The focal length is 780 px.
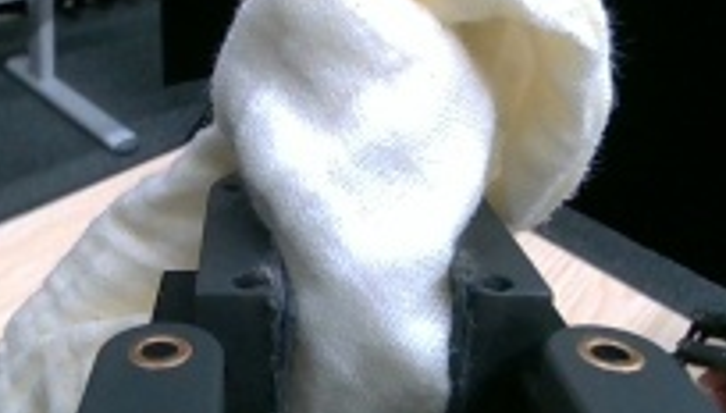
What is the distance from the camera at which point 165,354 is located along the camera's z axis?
7.3 cm

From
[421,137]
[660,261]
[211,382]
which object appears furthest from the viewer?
[660,261]

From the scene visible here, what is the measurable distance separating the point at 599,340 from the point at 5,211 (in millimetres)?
1619

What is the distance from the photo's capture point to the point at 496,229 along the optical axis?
0.092 metres

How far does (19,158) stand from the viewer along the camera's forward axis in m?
1.653

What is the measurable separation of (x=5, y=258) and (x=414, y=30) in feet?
1.619

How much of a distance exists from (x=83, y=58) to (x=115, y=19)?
290 millimetres

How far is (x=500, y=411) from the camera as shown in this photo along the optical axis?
0.272 feet

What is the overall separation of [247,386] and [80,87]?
2019 mm

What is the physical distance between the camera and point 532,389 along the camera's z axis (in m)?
0.079

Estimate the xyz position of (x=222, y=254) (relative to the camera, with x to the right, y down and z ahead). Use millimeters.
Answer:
(-16, 5, 85)

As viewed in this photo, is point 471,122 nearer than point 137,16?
Yes

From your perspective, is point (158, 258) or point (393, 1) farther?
point (158, 258)

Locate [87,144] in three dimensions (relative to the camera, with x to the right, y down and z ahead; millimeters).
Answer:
(-651, -147, 1755)

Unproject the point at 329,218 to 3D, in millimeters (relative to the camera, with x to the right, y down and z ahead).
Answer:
(-4, 1, 84)

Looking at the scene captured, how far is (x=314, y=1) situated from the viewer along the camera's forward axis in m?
0.086

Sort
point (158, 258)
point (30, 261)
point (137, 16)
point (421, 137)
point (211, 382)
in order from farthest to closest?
point (137, 16) → point (30, 261) → point (158, 258) → point (421, 137) → point (211, 382)

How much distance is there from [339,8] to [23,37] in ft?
7.481

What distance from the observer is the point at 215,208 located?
96mm

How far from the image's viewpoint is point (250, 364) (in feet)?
0.261

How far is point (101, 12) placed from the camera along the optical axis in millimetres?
2298

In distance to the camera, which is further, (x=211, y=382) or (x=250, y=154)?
(x=250, y=154)

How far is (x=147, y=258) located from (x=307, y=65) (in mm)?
52
